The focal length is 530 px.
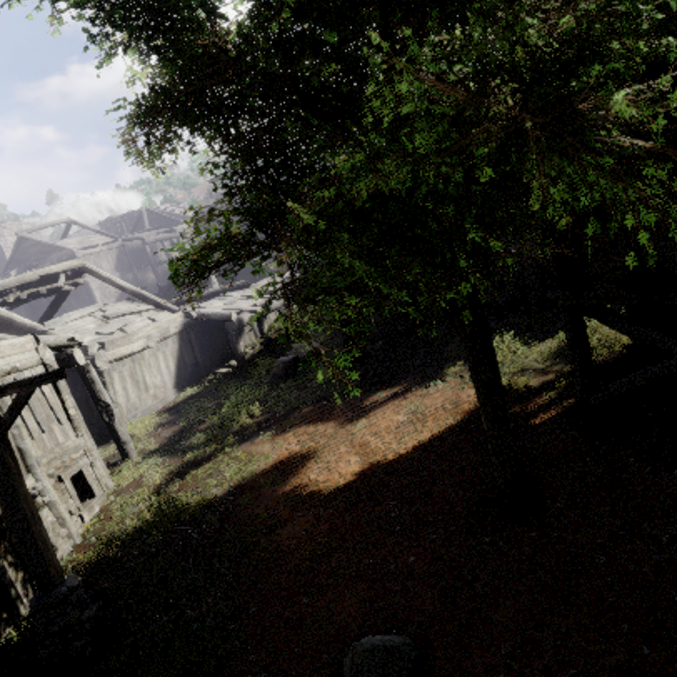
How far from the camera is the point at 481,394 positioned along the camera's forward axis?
9.01 metres

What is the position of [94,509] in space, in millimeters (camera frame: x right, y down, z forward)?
(-6151, 4302, 15530)

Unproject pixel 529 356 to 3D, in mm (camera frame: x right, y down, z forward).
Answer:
(5604, 503, 15061)

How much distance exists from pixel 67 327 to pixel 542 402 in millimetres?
17555

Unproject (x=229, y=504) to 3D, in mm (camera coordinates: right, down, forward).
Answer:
(-2422, 3801, 13587)

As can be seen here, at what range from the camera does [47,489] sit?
45.7ft

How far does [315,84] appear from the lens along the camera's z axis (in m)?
6.84

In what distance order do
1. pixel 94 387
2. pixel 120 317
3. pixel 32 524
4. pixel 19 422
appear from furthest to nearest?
pixel 120 317 > pixel 94 387 > pixel 19 422 > pixel 32 524

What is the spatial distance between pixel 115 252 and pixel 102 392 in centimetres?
3576

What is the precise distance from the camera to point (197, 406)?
21819mm

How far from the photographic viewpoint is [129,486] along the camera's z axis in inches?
654

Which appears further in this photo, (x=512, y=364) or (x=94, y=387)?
(x=94, y=387)

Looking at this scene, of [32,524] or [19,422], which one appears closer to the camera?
[32,524]

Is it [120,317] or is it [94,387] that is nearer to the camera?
[94,387]

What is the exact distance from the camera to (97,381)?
17889 millimetres

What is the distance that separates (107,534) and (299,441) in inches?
193

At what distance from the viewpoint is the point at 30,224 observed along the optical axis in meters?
66.9

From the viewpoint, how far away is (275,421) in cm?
1773

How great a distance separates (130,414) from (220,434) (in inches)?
211

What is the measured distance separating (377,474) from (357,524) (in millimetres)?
1710

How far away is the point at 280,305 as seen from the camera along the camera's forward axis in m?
28.2

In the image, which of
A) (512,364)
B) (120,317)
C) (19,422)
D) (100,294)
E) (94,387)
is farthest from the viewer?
(100,294)

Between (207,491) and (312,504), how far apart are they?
3612 mm
